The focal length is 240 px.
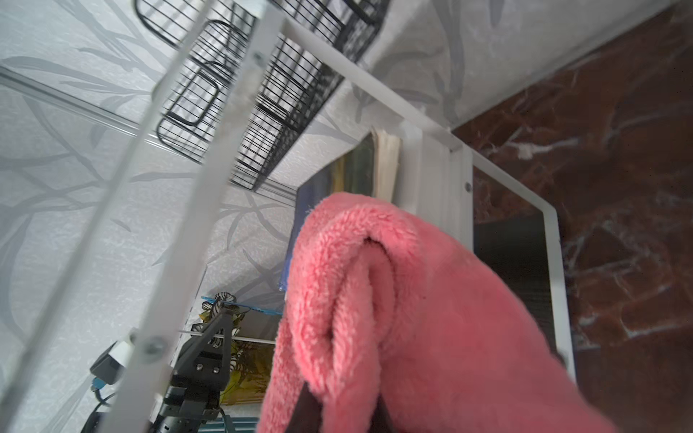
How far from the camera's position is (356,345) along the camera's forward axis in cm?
7.1

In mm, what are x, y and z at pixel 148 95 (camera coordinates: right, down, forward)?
(-466, -280, 591)

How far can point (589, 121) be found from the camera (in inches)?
11.10

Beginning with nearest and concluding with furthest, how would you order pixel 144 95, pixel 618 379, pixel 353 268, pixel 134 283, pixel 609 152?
1. pixel 353 268
2. pixel 618 379
3. pixel 609 152
4. pixel 144 95
5. pixel 134 283

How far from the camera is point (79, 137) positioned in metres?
0.660

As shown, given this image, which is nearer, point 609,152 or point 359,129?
point 609,152

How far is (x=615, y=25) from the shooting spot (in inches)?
11.83

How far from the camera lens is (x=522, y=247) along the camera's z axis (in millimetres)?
298

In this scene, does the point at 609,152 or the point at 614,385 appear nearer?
the point at 614,385

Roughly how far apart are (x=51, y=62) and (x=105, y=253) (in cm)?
43.0

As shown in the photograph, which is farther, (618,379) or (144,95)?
(144,95)

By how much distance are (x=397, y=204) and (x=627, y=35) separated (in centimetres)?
34.3

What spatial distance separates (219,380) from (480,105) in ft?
1.871

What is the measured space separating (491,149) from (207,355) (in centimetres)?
49.1

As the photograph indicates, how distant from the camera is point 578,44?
331mm

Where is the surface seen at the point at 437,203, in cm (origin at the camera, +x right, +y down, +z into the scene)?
(7.7, -1.1, 19.1)

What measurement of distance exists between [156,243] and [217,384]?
22.25 inches

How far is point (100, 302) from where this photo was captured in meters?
0.632

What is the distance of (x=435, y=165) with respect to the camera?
19.9cm

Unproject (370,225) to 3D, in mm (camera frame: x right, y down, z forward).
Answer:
(11, 2, 88)

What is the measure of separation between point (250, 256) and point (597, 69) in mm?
868

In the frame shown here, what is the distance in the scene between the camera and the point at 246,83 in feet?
0.412

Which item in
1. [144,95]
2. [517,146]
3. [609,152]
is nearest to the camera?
[609,152]
